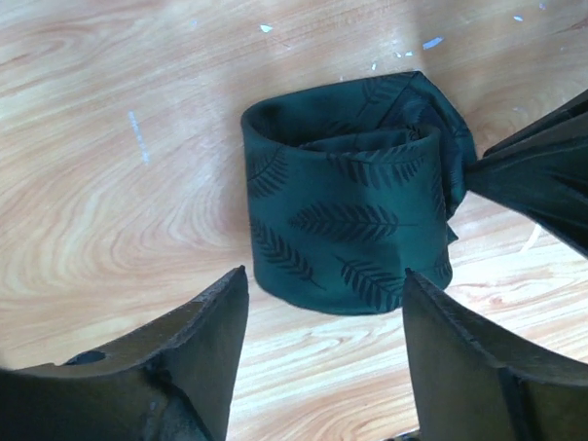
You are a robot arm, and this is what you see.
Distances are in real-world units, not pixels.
d(the spot at pixel (x=257, y=320), the spot at pixel (x=110, y=277))	7.4 centimeters
depth of the spot at pixel (x=67, y=203)	19.7 centimeters
depth to the spot at pixel (x=110, y=277)	21.0 centimeters
depth diff the spot at pixel (x=257, y=320) - the spot at pixel (x=45, y=38)	4.6 centimeters
estimated depth of the spot at pixel (x=540, y=144)	13.6 centimeters
